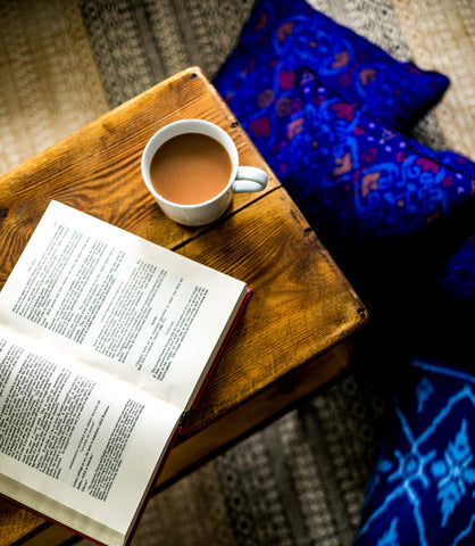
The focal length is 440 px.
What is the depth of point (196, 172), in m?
0.581
